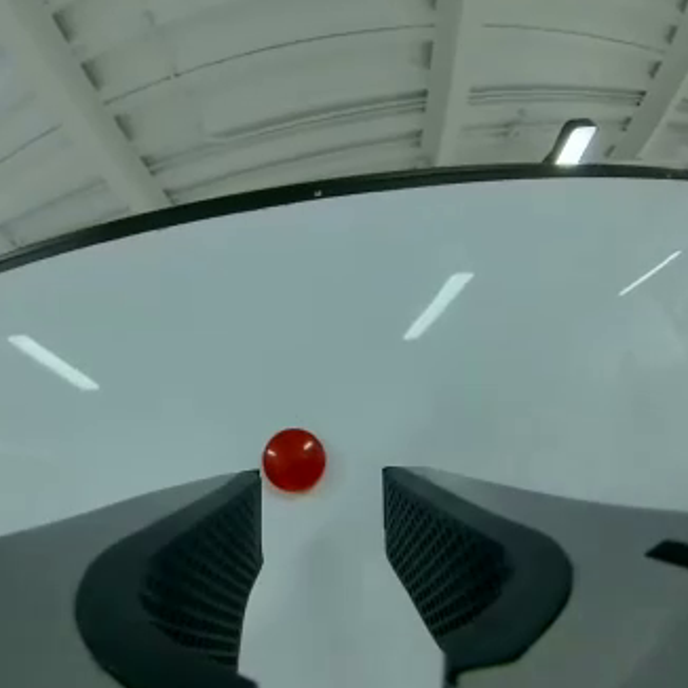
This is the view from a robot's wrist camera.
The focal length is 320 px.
**Question:** How wide is the magnet at (294, 459), for grasping purposes (centimeters)?
**Answer:** ~3.0 centimetres

